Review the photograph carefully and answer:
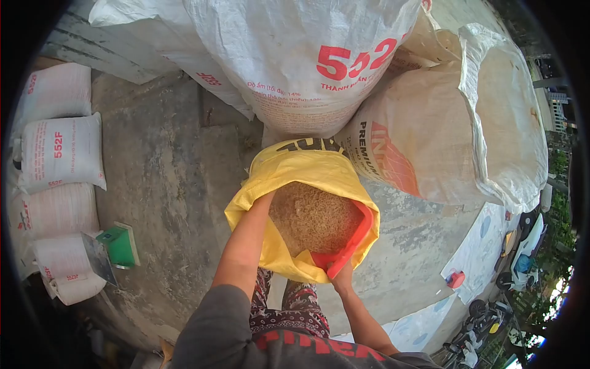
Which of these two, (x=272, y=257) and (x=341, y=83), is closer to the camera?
(x=341, y=83)

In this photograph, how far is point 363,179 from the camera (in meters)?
1.13

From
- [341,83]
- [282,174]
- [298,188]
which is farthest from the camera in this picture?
[298,188]

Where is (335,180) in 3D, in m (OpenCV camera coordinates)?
(0.090, -0.020, 0.421)

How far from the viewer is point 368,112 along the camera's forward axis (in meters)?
0.50

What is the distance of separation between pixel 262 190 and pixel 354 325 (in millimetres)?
388

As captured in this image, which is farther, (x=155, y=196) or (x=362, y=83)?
(x=155, y=196)

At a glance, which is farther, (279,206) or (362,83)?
(279,206)

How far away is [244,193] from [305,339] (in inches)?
11.91

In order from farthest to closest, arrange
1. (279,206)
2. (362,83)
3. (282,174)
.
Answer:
(279,206) → (282,174) → (362,83)

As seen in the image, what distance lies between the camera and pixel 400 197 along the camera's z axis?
1.17 m

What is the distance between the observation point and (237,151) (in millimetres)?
1005

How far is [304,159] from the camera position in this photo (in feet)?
1.50

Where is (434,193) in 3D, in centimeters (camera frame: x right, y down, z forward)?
(28.9, 0.9, 31.6)

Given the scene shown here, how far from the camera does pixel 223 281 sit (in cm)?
26.6

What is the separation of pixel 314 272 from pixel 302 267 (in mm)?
33

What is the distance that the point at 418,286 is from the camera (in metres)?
1.38

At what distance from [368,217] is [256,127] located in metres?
0.81

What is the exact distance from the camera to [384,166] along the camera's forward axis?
0.46 meters

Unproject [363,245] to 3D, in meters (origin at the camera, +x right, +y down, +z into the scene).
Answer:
(0.214, 0.182, 0.556)

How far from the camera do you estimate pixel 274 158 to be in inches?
18.80

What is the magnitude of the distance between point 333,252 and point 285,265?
0.22 meters

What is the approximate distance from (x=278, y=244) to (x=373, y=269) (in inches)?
45.39
